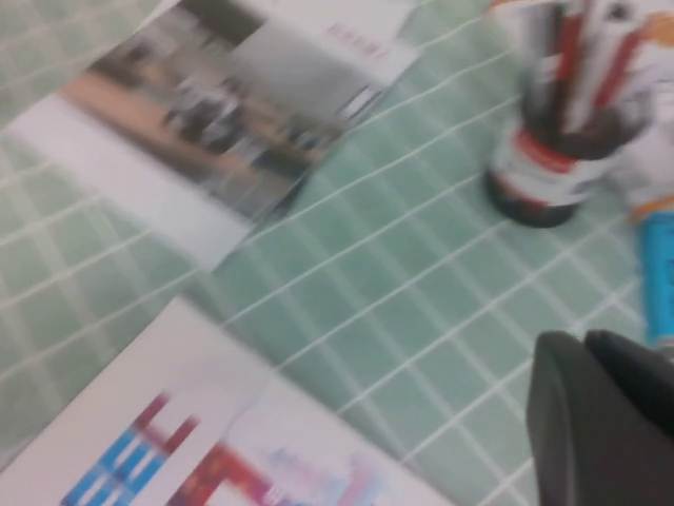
1. Tell me the distance between the camera and the spot at [609, 143]. Use centimeters. Format: JSON
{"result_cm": 43.4}
2. Please report the distance between the lens and the spot at [550, 172]. Use centimeters. Format: JSON
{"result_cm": 45.6}
3. How far is the spot at [606, 314] from where the picture was taken, in centimeters? Format: JSON
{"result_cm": 47.0}
4. Depth ordering question: the spot at [174, 265] in front of the spot at [165, 103] relative to the camera? Format: JSON
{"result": true}
5. please estimate depth for the spot at [378, 420]
Use centimeters. Format: JSON
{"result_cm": 41.0}
6. distance from camera to the spot at [576, 255], in centimeters? Format: JSON
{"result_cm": 49.7}
